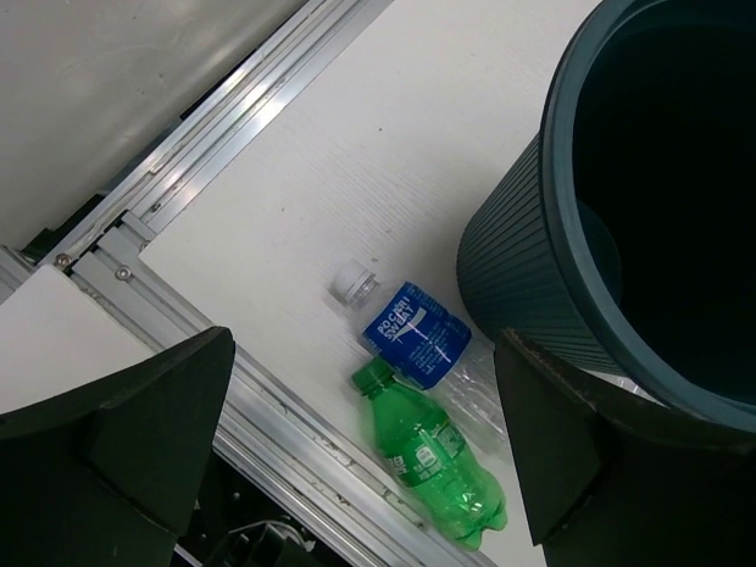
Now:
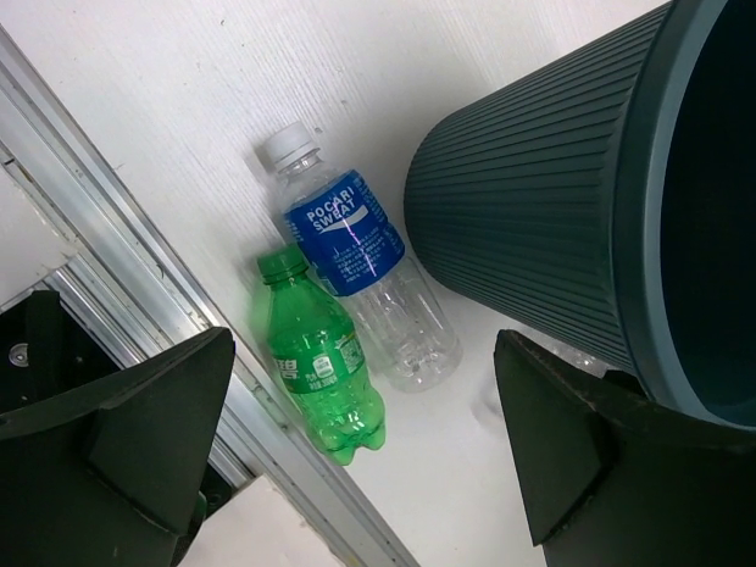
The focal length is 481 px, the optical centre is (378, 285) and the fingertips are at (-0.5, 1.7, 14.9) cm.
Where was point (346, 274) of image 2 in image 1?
[424, 368]
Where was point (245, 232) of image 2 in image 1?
[339, 358]
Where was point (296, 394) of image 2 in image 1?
[412, 488]
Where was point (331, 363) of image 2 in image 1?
[431, 452]
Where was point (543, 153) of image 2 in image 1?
[524, 220]
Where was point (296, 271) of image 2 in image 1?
[384, 377]
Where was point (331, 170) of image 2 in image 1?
[393, 287]
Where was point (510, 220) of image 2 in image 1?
[522, 284]
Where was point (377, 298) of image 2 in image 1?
[458, 381]
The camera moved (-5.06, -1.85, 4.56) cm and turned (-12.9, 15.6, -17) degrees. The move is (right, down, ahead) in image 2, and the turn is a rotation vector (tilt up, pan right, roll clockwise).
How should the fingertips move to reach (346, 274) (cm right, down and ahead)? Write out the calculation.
Same point in image 1: (424, 368)
Lens distortion: small
Without the rotation = (424, 368) rotated by (12.9, -15.6, 17) degrees = (283, 250)
Shift in x = 283 - 346 = -63 px
Pixels from centre = 283 - 378 = -95 px
Depth = (focal length * move right - pixels from centre * move ahead) / shift = (481 * (-5.06) - (-95) * 4.56) / (-63) = (-2433.86 - (-433.2)) / (-63) = -2000.66 / (-63) = 31.8 cm
Right of the camera = (x - centre x) * depth / focal length = (346 - 378) * 31.8 / 481 = -2.1 cm
Down from the camera = (y - centre y) * depth / focal length = (274 - 285) * 31.8 / 481 = -0.7 cm
From the fingertips = (right, down, depth) - fingertips = (-2.1, -0.7, 31.8) - (-0.5, 1.7, 14.9) = (-1.6, -2.4, 16.9) cm
Between the fingers? no
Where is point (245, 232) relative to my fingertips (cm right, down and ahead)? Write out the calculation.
Same point in image 1: (339, 358)
Lens distortion: small
Without the rotation = (339, 358) rotated by (12.9, -15.6, 17) degrees = (198, 215)
Shift in x = 198 - 245 = -47 px
Pixels from centre = 198 - 378 = -180 px
Depth = (focal length * move right - pixels from centre * move ahead) / shift = (481 * (-5.06) - (-180) * 4.56) / (-47) = (-2433.86 - (-820.8)) / (-47) = -1613.06 / (-47) = 34.3 cm
Right of the camera = (x - centre x) * depth / focal length = (245 - 378) * 34.3 / 481 = -9.5 cm
Down from the camera = (y - centre y) * depth / focal length = (232 - 285) * 34.3 / 481 = -3.8 cm
From the fingertips = (right, down, depth) - fingertips = (-9.5, -3.8, 34.3) - (-0.5, 1.7, 14.9) = (-9.0, -5.5, 19.4) cm
Between the fingers? no
